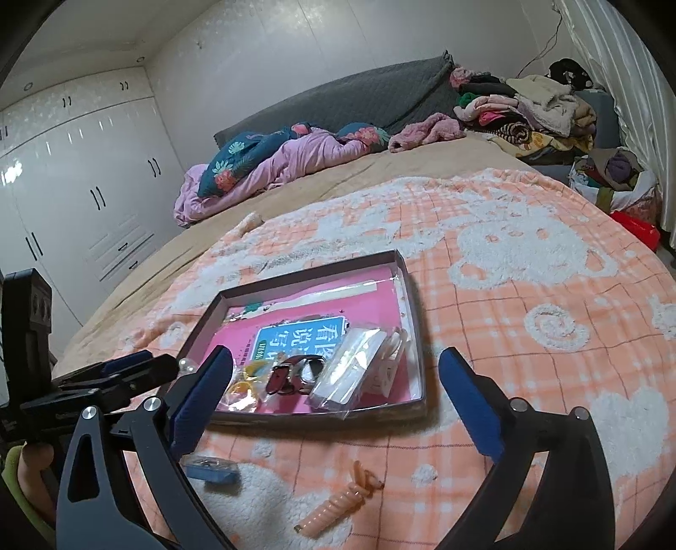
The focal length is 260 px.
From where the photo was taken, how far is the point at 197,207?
4.847 ft

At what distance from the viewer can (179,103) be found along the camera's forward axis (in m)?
1.984

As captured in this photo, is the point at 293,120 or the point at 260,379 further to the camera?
the point at 293,120

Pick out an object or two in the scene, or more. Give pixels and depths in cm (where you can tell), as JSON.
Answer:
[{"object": "red-strapped watch", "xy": [296, 372]}, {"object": "blue clip", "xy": [211, 468], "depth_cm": 16.6}, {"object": "orange coil hair tie", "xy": [338, 504]}, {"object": "shallow brown tray", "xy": [416, 322], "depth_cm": 23.2}]

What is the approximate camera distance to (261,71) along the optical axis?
1.731 metres

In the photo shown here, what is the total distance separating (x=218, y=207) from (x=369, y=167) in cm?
97.9

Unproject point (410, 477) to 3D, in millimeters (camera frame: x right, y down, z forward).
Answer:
(55, 148, 145)

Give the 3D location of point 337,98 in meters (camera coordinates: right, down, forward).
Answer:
(0.016, -1.388, 1.664)

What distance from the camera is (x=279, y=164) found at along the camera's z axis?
55.60 inches

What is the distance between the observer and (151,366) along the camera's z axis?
130 mm

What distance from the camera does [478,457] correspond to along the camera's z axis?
0.437ft

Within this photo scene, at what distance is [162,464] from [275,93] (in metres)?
2.518

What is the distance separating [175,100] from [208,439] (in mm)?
3239

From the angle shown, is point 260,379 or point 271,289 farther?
point 271,289

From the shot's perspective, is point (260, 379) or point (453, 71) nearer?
point (260, 379)

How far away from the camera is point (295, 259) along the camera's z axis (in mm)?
504

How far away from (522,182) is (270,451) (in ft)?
2.264

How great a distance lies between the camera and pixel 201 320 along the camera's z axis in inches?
14.26
